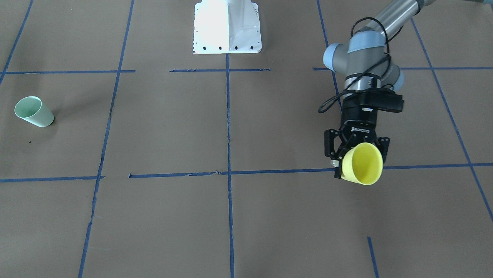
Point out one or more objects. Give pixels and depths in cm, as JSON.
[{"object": "green plastic cup", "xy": [32, 109], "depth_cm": 84.3}]
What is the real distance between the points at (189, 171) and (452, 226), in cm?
81.3
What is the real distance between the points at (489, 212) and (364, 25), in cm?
68.5
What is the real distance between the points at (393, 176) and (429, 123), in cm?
26.5
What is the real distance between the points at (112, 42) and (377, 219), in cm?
112.1
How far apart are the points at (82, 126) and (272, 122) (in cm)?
63.3
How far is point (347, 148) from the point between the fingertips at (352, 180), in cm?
7.2
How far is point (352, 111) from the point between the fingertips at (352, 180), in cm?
14.9
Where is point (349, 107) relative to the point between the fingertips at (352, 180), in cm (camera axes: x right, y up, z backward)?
-0.8, 15.6, 0.4
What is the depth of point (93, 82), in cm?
95.5
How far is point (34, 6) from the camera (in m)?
1.075
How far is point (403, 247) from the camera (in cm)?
76.6
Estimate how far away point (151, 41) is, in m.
1.033
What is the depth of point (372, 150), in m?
0.551
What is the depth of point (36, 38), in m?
1.014
